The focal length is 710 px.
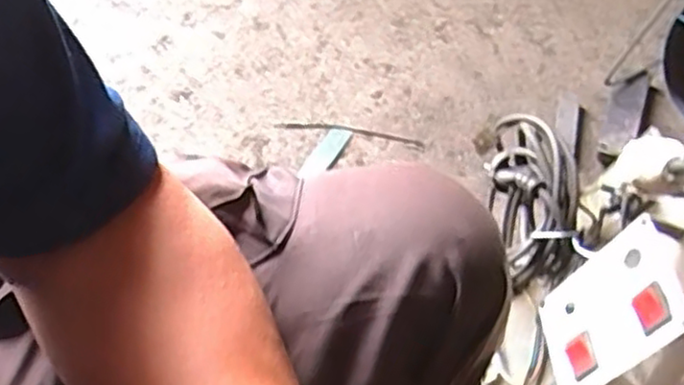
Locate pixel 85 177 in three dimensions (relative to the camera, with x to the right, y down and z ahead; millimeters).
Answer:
(-111, -7, 308)

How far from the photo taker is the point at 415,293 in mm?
337

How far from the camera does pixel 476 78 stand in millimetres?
1075

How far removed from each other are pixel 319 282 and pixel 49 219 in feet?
0.416

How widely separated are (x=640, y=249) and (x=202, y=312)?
0.319m

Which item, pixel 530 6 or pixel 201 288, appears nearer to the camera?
pixel 201 288

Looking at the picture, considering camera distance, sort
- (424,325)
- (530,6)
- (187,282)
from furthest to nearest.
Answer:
1. (530,6)
2. (424,325)
3. (187,282)

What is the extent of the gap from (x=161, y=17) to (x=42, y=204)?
0.962 m

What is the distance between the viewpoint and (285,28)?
3.813ft

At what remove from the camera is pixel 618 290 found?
0.485 m

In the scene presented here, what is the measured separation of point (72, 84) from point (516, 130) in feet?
1.344

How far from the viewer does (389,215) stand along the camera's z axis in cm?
35.4

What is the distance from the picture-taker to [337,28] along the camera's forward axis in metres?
1.149

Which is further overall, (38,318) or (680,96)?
(680,96)

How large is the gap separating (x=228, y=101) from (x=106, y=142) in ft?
2.546

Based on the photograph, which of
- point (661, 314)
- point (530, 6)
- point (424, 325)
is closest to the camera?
point (424, 325)

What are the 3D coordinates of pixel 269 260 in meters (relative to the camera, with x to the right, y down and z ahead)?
(-0.037, 0.034, 0.355)

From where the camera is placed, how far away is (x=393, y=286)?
1.103ft

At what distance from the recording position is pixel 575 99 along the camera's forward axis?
3.311 feet

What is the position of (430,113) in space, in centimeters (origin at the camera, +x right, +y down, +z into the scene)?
(12.8, -11.3, 102.4)

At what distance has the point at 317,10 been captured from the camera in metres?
1.182

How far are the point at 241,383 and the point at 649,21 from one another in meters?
1.017

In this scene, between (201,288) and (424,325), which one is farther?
(424,325)
